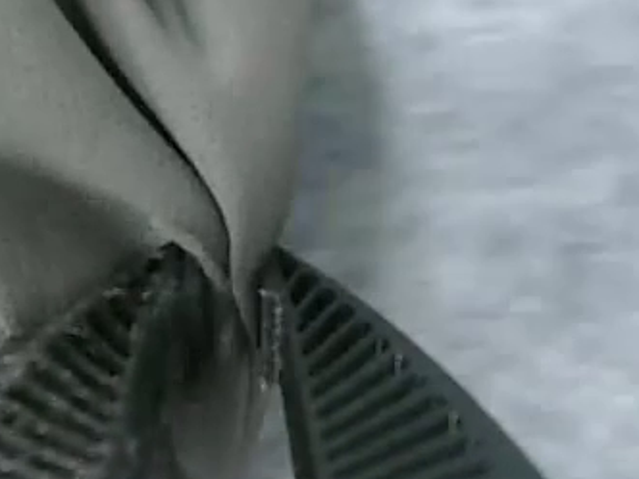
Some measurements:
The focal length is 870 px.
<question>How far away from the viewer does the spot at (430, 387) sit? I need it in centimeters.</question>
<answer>roughly 10.3 centimeters</answer>
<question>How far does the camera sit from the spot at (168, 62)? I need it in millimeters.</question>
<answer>roughly 121 millimeters</answer>
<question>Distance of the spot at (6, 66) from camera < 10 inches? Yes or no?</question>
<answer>yes</answer>
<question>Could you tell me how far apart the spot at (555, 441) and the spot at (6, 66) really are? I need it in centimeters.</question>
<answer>roughly 10.6 centimeters</answer>
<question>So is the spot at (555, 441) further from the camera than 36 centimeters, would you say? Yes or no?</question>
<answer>no</answer>
